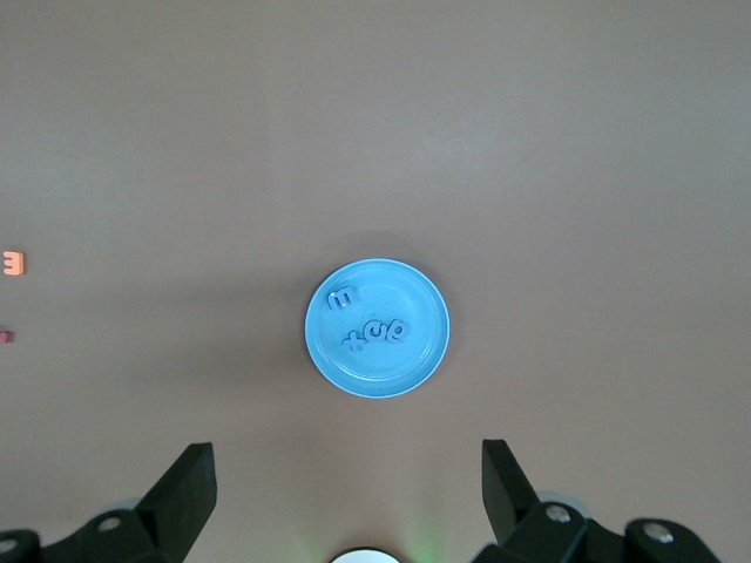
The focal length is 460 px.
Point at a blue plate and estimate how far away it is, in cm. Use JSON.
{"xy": [377, 321], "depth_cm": 63.9}
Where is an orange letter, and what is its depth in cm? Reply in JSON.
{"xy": [14, 258], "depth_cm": 61.1}
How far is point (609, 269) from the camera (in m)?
0.637
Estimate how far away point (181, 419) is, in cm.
66.4
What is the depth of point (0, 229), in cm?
61.2
